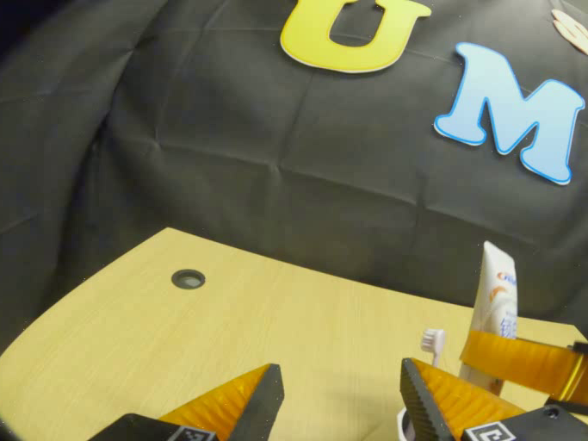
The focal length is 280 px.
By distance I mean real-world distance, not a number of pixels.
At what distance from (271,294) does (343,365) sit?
0.205 metres

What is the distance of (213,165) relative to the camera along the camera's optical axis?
2.059ft

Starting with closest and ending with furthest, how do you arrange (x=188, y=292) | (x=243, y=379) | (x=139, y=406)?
(x=243, y=379)
(x=139, y=406)
(x=188, y=292)

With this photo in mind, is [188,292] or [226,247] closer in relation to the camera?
[188,292]

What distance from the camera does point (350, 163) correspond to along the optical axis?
1.876 ft

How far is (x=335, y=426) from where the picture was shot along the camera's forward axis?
23.4 cm

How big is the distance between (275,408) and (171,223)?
2.191ft

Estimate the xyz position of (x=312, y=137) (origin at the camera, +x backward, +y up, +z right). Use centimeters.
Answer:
(-57.2, 20.4, 3.6)

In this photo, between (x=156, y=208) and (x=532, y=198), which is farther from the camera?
(x=156, y=208)

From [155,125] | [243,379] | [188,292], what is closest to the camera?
[243,379]

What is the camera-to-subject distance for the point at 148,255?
537mm

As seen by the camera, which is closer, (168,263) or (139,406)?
(139,406)

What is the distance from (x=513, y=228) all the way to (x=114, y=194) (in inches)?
43.36

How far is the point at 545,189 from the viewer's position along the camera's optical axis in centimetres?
48.0

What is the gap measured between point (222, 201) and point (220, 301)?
294 mm

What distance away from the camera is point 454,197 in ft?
1.784

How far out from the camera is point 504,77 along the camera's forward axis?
0.420m

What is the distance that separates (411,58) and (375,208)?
411mm

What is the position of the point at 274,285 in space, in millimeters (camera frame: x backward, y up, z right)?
(-525, -143, -41)

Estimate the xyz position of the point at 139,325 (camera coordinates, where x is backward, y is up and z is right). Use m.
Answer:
(-0.341, -0.166, -0.241)

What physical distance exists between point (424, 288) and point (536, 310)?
1.247 feet

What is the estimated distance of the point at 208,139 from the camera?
0.612 meters

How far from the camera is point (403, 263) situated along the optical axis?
61.0 centimetres
